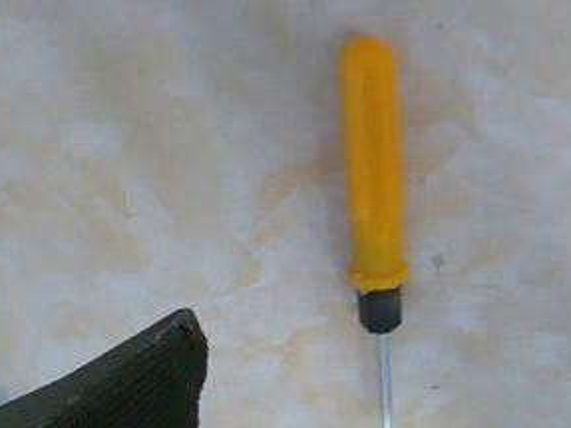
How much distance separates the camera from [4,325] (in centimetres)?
31.1

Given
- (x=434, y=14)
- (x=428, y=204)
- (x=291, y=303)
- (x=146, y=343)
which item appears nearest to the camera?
(x=146, y=343)

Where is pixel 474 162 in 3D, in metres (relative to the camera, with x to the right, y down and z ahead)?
(0.056, -0.015, 0.249)

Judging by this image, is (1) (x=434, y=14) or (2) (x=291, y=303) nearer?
(1) (x=434, y=14)

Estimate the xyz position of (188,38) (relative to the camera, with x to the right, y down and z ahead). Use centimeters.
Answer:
(-2.6, -4.9, 25.2)

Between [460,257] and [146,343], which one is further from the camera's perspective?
[460,257]

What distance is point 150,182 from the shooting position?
275 mm

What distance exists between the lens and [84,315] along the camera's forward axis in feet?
0.992

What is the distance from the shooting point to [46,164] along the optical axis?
0.279m

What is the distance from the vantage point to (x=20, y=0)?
0.258 metres

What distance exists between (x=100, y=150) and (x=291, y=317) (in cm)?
7.9

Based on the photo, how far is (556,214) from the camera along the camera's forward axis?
25.1 centimetres

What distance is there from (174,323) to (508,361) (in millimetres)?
164

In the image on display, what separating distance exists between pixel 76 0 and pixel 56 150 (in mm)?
47

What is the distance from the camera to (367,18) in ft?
0.781

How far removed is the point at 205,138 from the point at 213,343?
73 millimetres

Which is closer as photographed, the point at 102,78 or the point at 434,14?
the point at 434,14

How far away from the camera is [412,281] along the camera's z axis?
0.890ft

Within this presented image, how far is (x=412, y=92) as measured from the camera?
24.4 cm

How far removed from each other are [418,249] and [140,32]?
0.103m

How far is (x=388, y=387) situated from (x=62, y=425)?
201 mm

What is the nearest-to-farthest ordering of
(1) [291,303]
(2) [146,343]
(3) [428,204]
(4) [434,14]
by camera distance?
(2) [146,343], (4) [434,14], (3) [428,204], (1) [291,303]

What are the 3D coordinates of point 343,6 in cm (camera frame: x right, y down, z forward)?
(1.6, -5.7, 23.8)
